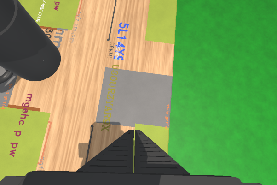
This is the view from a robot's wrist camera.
so is the mug left of the tool tip or what
Reply YES or NO. YES
how much further does the gripper need to advance to be level with the mug 9.8 centimeters
